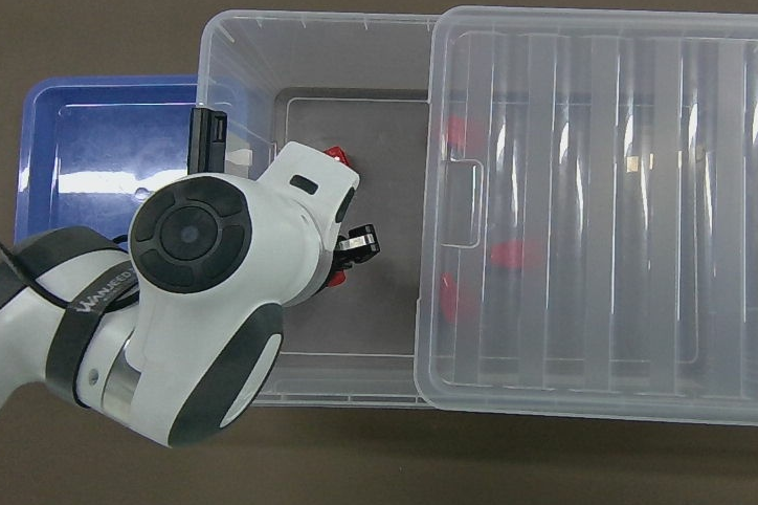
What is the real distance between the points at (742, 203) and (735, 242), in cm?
3.8
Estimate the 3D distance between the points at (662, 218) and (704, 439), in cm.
30.9
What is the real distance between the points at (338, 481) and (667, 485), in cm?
37.6
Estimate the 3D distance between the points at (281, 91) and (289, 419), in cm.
39.3
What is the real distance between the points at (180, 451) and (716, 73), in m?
0.713
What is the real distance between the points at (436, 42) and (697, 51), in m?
0.258
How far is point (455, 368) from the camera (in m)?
0.669
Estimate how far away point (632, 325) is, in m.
0.665
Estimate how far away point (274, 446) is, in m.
0.835
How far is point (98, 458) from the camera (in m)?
0.817
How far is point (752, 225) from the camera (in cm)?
67.7
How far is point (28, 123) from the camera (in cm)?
84.4
